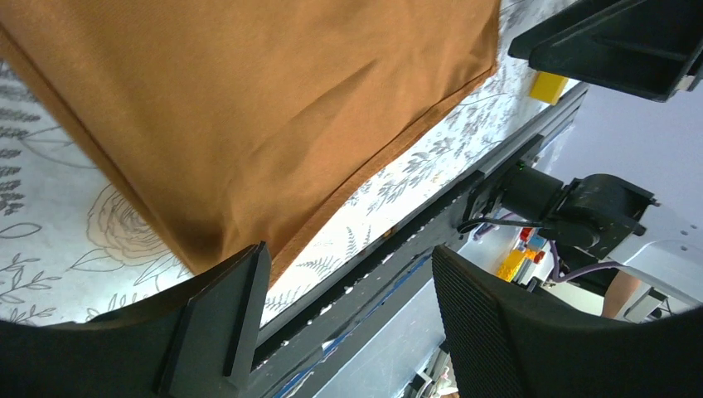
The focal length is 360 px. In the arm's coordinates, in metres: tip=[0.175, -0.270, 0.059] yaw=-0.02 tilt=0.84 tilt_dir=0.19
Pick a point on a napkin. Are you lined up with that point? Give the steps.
Napkin: pixel (249, 108)
Where the gripper would land, going straight down: (279, 199)
Error right in the picture ≈ -0.005 m
Error up in the picture ≈ 0.049 m
Picture right, in the arm's axes = (cos(yaw), sin(yaw)) = (cos(-0.02), sin(-0.02)) = (1.000, -0.020)
Picture up, in the arm's axes = (-sin(yaw), cos(yaw)) = (0.020, 1.000)
Move = error right · picture right + error up · picture up = -0.005 · (1.000, -0.020) + 0.049 · (0.020, 1.000) = (-0.004, 0.049) m
Goal = tip + move = (0.175, -0.270) + (-0.004, 0.049) = (0.171, -0.221) m
Distance to move = √((-0.004)² + 0.049²) = 0.049 m
Lined up (within 0.02 m)? 0.049 ≥ 0.02, so no
